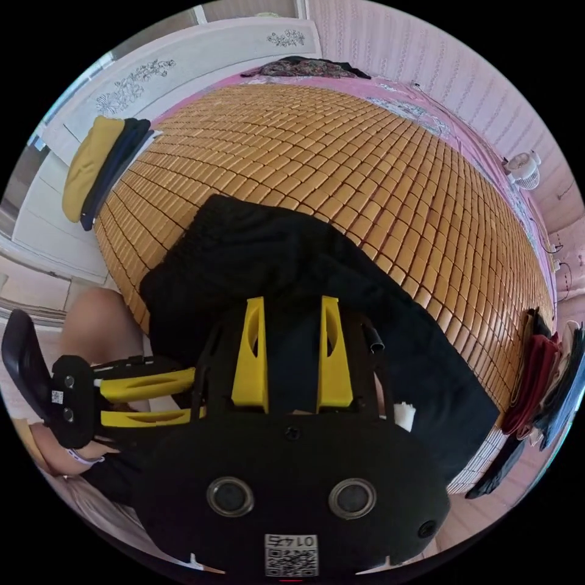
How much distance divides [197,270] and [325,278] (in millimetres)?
158

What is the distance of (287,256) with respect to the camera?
0.20m

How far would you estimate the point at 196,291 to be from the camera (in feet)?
0.62

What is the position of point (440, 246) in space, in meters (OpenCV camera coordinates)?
(0.239, -0.084, 0.212)

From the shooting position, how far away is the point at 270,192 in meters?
0.23

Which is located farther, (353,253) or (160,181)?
(160,181)

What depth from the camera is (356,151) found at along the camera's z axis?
9.94 inches

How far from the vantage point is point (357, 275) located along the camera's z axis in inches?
7.70

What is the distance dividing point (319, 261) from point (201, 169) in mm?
300

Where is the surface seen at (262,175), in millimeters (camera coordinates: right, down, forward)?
(-52, -200, 236)

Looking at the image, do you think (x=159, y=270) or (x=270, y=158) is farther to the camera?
(x=270, y=158)

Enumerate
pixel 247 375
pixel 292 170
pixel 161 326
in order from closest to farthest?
1. pixel 247 375
2. pixel 161 326
3. pixel 292 170

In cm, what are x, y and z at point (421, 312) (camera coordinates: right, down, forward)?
(16.7, 2.0, 18.7)

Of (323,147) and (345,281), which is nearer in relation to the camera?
(345,281)

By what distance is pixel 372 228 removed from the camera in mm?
218

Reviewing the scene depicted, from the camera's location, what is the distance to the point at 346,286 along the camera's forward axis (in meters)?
0.19

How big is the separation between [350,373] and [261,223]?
0.20m

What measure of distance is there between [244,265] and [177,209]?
0.19 m

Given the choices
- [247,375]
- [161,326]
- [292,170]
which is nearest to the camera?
[247,375]

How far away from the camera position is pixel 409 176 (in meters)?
0.24

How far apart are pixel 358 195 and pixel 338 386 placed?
10.56 inches

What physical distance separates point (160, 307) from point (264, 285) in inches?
5.68

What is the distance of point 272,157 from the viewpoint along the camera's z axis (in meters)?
0.25
